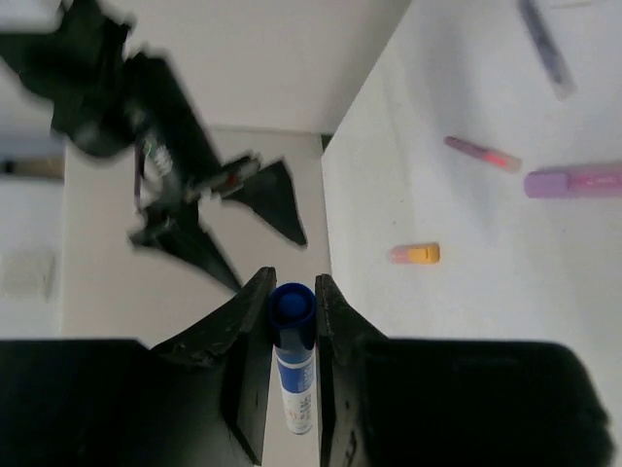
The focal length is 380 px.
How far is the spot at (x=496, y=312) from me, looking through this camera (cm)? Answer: 37.2 centimetres, roughly.
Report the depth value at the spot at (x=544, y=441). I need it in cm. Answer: Maybe 2.9 centimetres.
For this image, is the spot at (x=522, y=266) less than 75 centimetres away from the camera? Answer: yep
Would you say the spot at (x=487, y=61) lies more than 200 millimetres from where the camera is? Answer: yep
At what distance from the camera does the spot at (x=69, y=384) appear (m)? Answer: 0.031 metres or so.
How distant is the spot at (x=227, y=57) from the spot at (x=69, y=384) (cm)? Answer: Looks like 74.7 centimetres.
